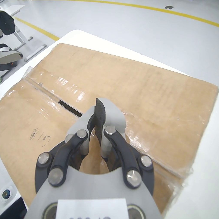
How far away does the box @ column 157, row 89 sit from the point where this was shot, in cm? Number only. 13.8
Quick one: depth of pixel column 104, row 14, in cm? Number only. 182.0
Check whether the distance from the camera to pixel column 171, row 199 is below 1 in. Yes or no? No.
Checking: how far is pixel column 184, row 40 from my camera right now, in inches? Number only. 49.7
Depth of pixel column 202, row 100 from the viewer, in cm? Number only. 12.2
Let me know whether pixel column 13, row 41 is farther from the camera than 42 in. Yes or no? Yes.
